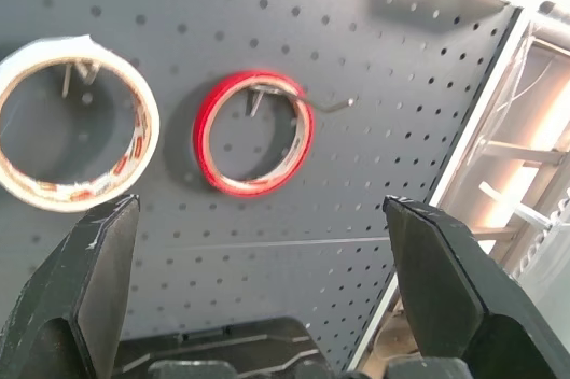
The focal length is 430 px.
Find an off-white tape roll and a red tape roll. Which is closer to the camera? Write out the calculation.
Off-white tape roll: pixel (41, 54), depth ≈ 20.1 cm
Red tape roll: pixel (256, 186), depth ≈ 31.5 cm
Depths: 20.1 < 31.5
Closer to the camera: off-white tape roll
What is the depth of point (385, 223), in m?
0.419
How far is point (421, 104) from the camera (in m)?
0.365
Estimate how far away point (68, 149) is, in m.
0.263
